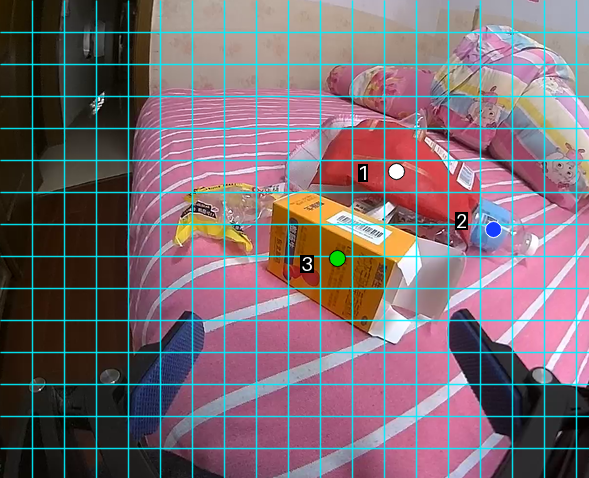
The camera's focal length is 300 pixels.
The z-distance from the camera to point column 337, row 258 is 8.6 inches.
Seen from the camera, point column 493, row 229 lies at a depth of 11.9 inches.
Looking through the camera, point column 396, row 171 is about 11.1 inches away.
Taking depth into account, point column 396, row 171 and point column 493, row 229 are 5.9 inches apart.
